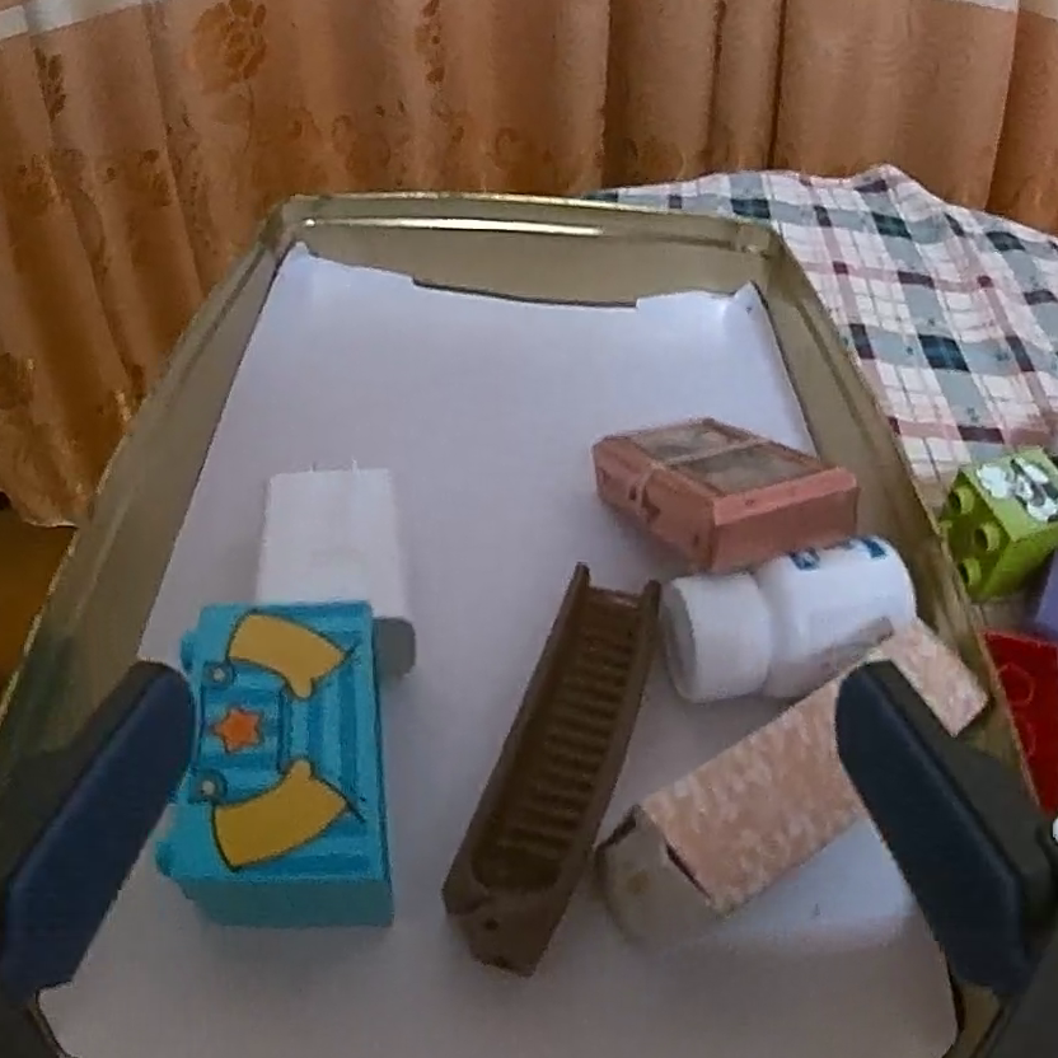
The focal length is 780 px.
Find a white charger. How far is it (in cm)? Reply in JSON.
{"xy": [331, 537], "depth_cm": 18.8}
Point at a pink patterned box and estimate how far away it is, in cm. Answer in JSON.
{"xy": [771, 799], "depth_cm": 11.9}
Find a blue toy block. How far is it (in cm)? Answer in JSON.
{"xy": [286, 781], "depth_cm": 12.9}
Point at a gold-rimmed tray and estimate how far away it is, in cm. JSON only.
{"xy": [853, 392], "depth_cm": 21.4}
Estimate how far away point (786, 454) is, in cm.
19.4
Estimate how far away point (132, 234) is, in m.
0.694
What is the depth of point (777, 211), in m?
0.384
